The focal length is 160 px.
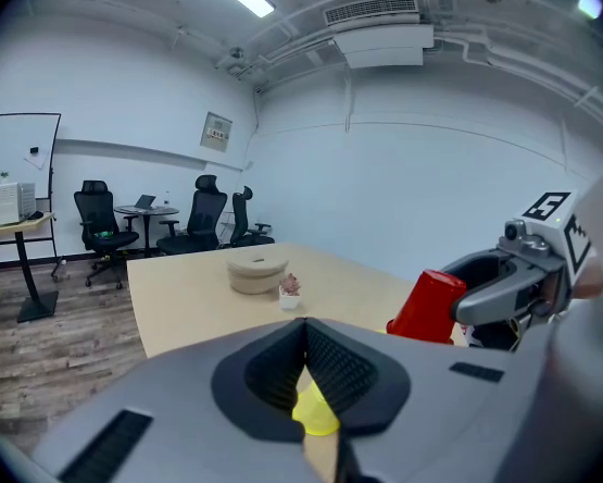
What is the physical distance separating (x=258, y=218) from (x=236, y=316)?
242.1 cm

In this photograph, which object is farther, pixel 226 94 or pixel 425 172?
pixel 226 94

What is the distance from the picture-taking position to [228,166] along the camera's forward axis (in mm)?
2504

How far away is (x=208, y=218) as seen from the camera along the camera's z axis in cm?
167.7

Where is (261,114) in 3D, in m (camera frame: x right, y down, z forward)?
(-0.725, -2.287, 2.466)

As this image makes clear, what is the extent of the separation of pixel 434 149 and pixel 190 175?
3.091 metres

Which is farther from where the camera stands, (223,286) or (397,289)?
(397,289)

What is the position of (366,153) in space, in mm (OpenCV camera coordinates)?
(720, -963, 1606)

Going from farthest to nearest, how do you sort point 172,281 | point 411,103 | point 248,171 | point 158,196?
point 248,171 → point 158,196 → point 411,103 → point 172,281

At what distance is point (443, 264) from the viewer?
128.4 cm

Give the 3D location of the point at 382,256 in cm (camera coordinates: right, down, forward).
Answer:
(85.5, 15.7, 162.0)

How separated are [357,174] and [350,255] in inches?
35.86

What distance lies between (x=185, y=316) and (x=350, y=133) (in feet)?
7.086

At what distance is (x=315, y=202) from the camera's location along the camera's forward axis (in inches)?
79.51

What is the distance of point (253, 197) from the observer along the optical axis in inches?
104.67

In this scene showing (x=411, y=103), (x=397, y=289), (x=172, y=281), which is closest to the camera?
(x=172, y=281)

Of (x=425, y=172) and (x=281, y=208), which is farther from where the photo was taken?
(x=281, y=208)

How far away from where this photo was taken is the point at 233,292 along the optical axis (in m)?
0.436

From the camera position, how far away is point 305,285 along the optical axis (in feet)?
1.846

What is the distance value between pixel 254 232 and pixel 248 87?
258.5cm

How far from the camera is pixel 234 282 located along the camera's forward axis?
429mm

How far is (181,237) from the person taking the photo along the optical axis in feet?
5.360

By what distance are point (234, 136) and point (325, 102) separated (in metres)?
1.559
